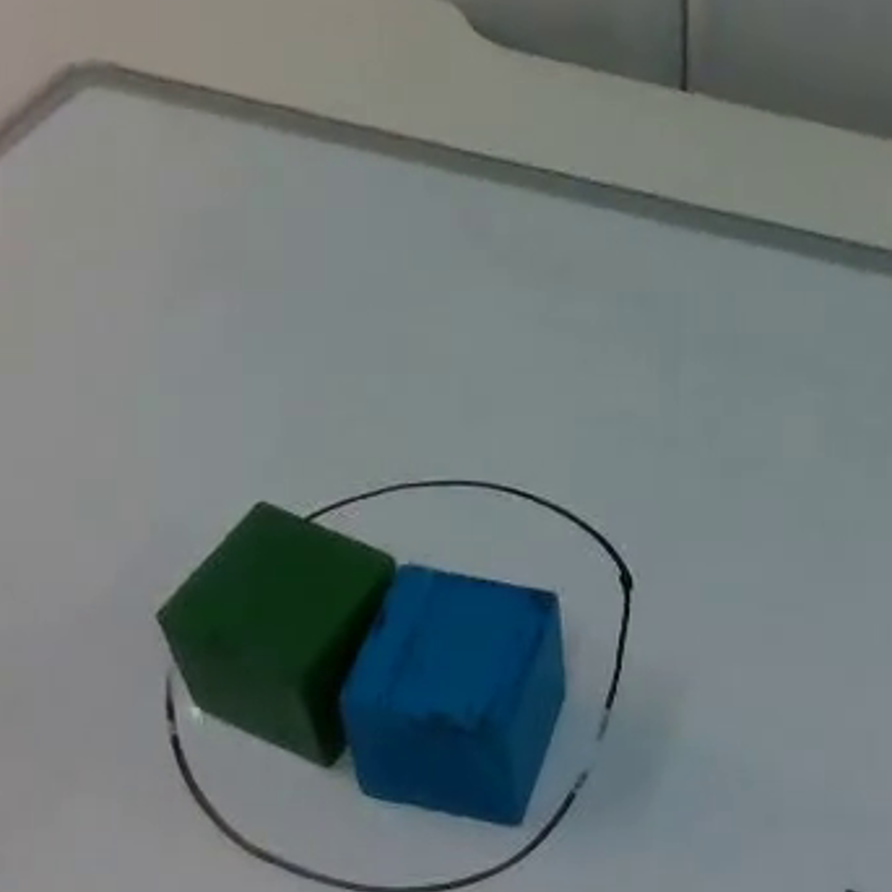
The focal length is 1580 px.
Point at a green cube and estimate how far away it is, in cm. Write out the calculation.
Position in the image: (269, 622)
Edges: (232, 724), (315, 525)
Apparent span = √((315 − 232)² + (724 − 525)²) = 216 px
Physical span ≈ 6.5 cm
Distance = focal length × physical span ÷ apparent span = 1580 × 6.5 ÷ 216 = 47.5 cm
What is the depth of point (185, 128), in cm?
71.1
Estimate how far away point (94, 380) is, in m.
0.594
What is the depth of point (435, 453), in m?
0.565
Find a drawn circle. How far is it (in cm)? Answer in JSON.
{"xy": [308, 820], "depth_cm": 46.0}
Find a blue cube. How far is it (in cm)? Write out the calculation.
Position in the image: (453, 695)
Edges: (428, 808), (477, 579)
Apparent span = √((477 − 428)² + (808 − 579)²) = 234 px
Physical span ≈ 6.7 cm
Distance = focal length × physical span ÷ apparent span = 1580 × 6.7 ÷ 234 = 45.2 cm
